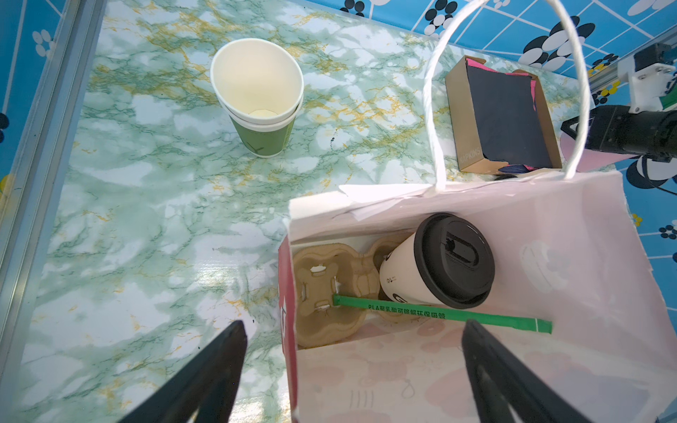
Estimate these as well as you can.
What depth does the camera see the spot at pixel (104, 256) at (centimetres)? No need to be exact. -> 27 cm.
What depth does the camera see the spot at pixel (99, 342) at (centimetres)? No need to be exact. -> 25 cm.
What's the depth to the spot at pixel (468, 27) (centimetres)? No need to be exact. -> 55 cm.
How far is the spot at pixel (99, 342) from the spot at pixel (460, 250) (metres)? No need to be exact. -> 0.38 m.
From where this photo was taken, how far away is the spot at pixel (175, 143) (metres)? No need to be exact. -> 0.32 m.
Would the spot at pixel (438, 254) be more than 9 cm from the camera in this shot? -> Yes.
